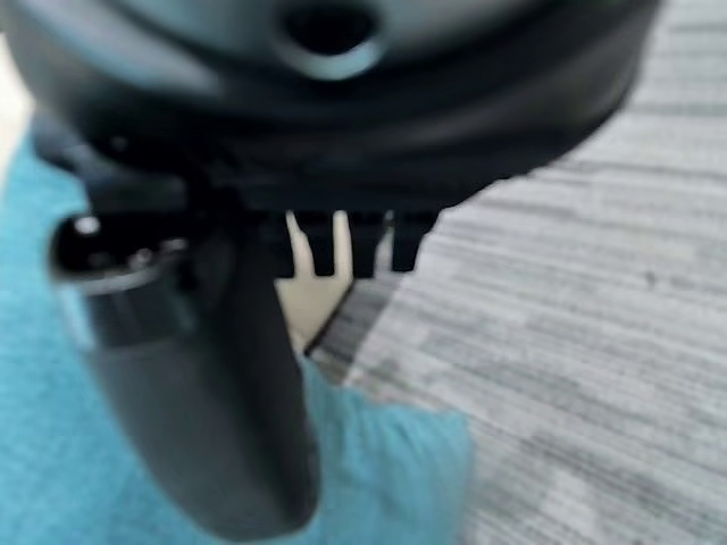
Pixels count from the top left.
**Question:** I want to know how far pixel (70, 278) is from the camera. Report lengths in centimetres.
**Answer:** 5.5 centimetres

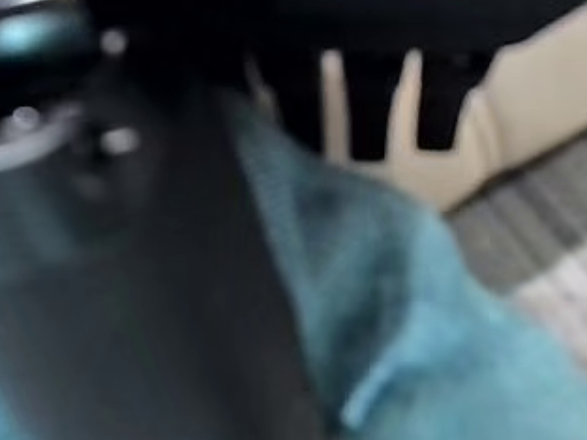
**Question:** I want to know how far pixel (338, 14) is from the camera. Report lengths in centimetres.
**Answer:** 6.6 centimetres

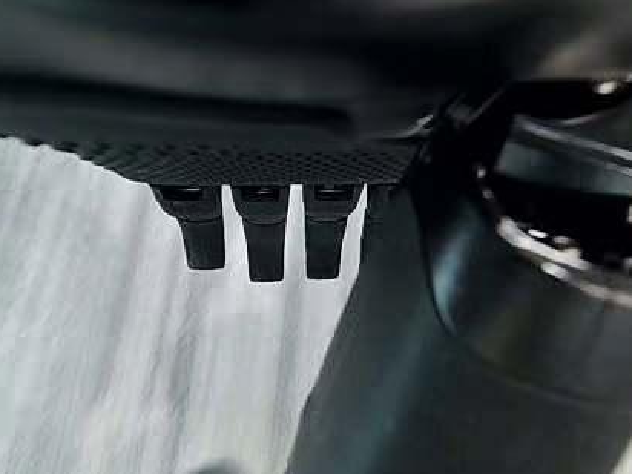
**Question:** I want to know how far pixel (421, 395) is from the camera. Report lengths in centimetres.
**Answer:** 6.3 centimetres

